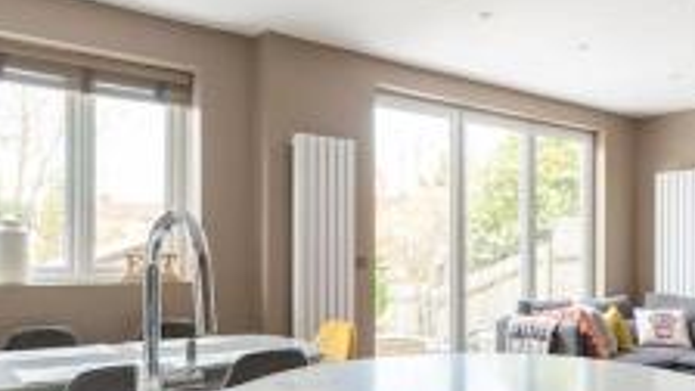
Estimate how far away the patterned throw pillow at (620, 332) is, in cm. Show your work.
Edges: (611, 305), (628, 351)
Physical size ≈ 41.1 cm
Apparent size = √((628 − 611)² + (351 − 305)²) = 49 px
Focal length ≈ 680 px
Distance from the camera = focal length × physical size ÷ apparent size = 680 × 41.1 ÷ 49 = 570.4 cm
